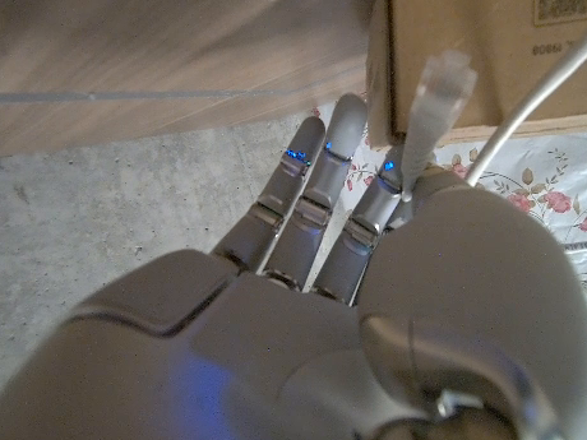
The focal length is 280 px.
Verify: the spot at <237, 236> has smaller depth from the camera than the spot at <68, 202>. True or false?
true
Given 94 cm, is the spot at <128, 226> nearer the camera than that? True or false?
true
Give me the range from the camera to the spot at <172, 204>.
49.0 cm
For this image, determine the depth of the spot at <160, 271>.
7.3 cm
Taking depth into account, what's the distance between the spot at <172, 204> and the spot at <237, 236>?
41.5 cm
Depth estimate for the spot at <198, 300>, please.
6.7 cm
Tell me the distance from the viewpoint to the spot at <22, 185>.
36.6 cm
